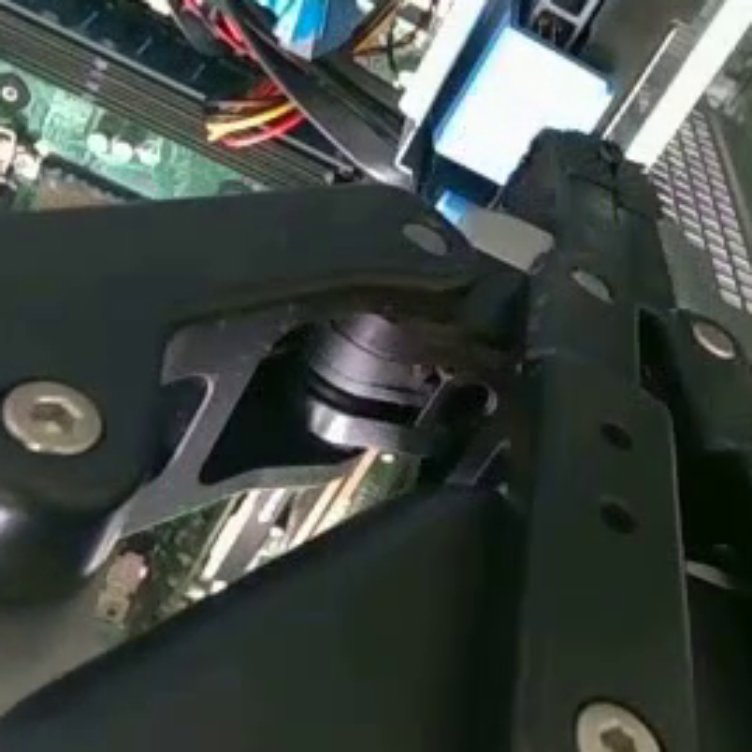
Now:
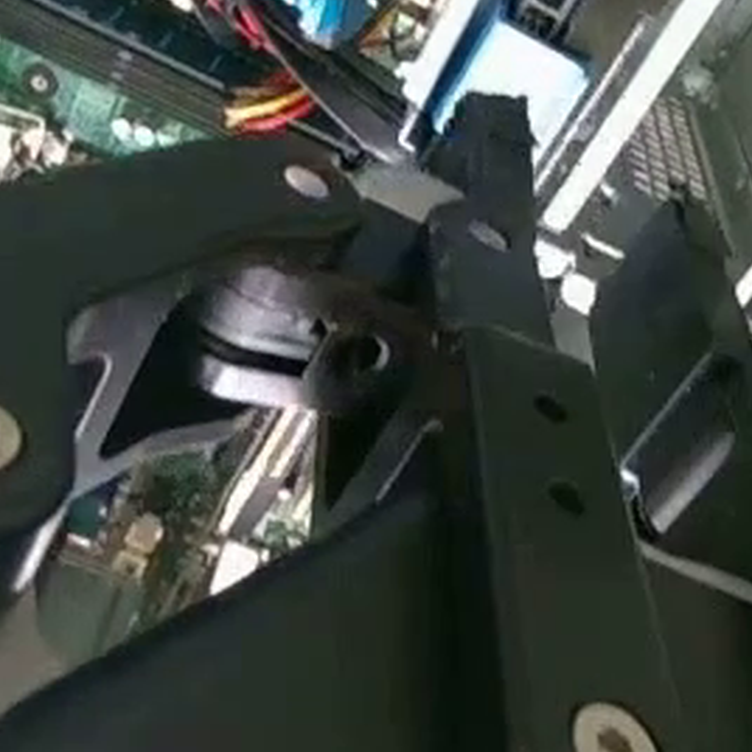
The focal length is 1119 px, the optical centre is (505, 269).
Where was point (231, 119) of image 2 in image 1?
[213, 133]
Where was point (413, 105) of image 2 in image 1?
[412, 121]
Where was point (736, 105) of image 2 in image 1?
out of view
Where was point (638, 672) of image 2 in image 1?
on the gripper
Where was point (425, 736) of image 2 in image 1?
on the gripper
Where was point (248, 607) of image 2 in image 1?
on the gripper
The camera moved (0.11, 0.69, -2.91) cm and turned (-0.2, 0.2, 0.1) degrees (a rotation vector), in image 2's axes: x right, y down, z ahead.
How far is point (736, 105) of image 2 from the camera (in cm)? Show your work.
Match in image 1: out of view, so can't triangulate
Depth by eye ≈ 35.0 cm
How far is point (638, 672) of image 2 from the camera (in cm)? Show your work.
Match in image 1: it moves with the camera, so can't triangulate
Depth by eye ≈ 6.9 cm
